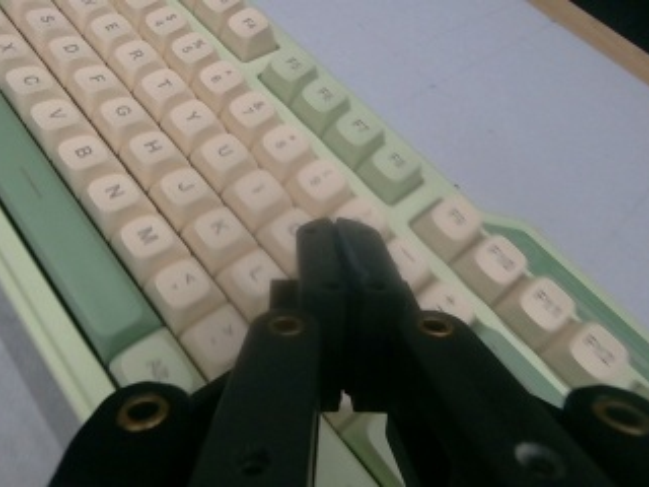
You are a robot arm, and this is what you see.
camera-to-point (86, 153) distance ... 5.3 inches.
the cream letter keys at (173, 153) depth ... 5.6 inches.
depth at point (272, 388) ... 2.4 inches.
